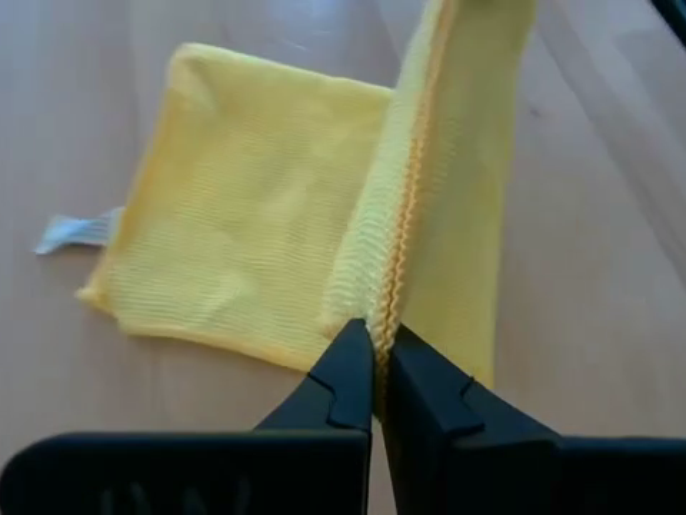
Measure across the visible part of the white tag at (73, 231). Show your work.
True size ≈ 3.1 cm
Edges: (41, 236), (115, 226)
Apparent size = sqrt((115 - 41)^2 + (236 - 226)^2) = 75 px
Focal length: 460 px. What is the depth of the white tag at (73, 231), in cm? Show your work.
Distance = focal length * true size / apparent size = 460 * 3.1 / 75 = 19.0 cm
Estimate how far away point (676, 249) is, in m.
0.221
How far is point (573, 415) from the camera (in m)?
0.184
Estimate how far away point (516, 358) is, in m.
0.192
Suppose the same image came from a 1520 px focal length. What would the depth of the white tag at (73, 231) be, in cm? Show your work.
Distance = focal length * true size / apparent size = 1520 * 3.1 / 75 = 62.8 cm
